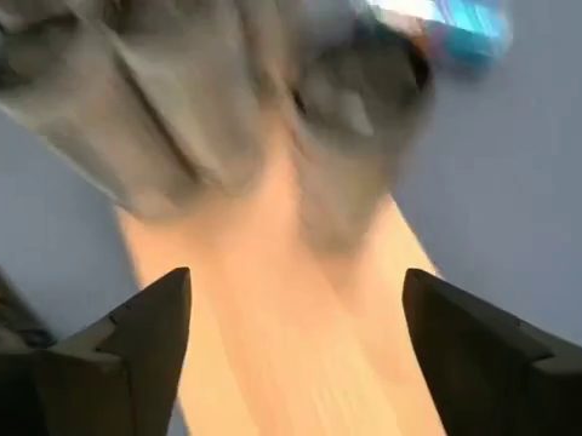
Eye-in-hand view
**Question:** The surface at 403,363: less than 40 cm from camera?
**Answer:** yes

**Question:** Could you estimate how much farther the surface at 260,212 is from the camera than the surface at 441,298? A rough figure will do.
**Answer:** 21 cm

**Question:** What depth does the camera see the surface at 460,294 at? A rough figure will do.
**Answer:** 9 cm

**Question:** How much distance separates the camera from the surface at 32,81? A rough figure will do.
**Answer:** 16 cm

